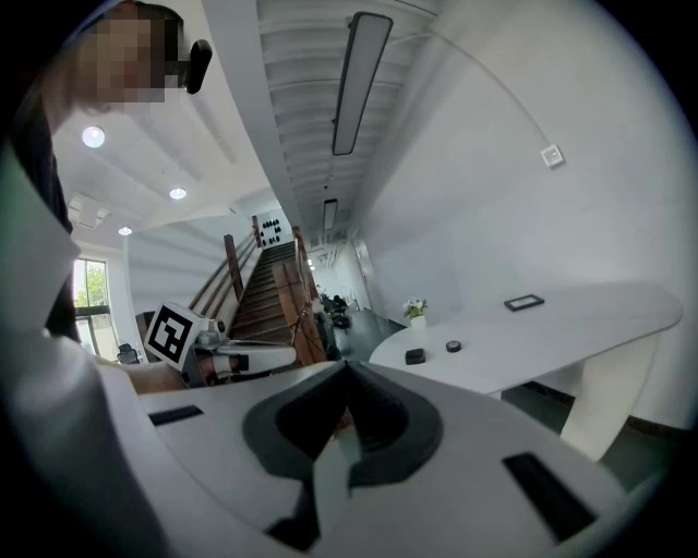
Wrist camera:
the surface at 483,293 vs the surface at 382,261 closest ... the surface at 483,293
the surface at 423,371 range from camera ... 0.4 m
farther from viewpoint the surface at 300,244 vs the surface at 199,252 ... the surface at 300,244
